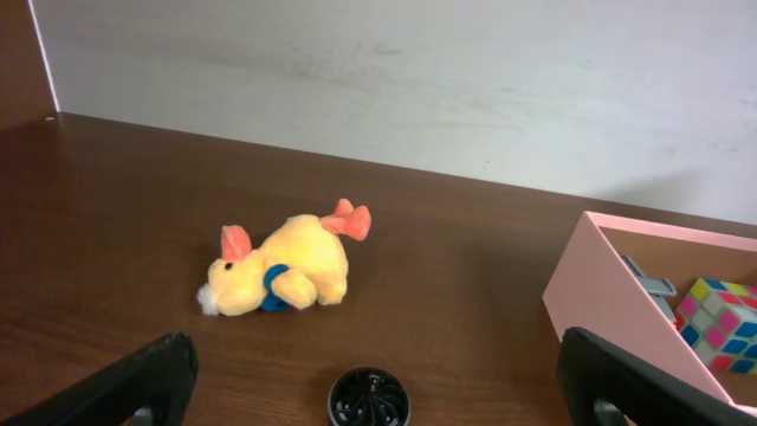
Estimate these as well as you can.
If you tore the picture into two strips with a vertical tear separating the multicoloured puzzle cube at (716, 312) from the yellow plush toy, which strip would the multicoloured puzzle cube at (716, 312) be on, the left or right strip?
Options: right | left
-> right
Sideways bump of the yellow plush toy with the gripper: trailing edge is left or right, camera view?
Options: left | right
-> right
If a vertical line is drawn on the image halfway between the black disc and the multicoloured puzzle cube at (716, 312), is the black disc to its left or right?
Options: right | left
-> left
With scissors working up from the picture's bottom, which of the multicoloured puzzle cube at (716, 312) or the black disc do they reach first?
Options: the black disc | the multicoloured puzzle cube
-> the black disc
Picture a shutter sliding up over the image from the bottom. Which gets covered first: the black disc or the multicoloured puzzle cube at (716, 312)?
Options: the black disc | the multicoloured puzzle cube
-> the black disc
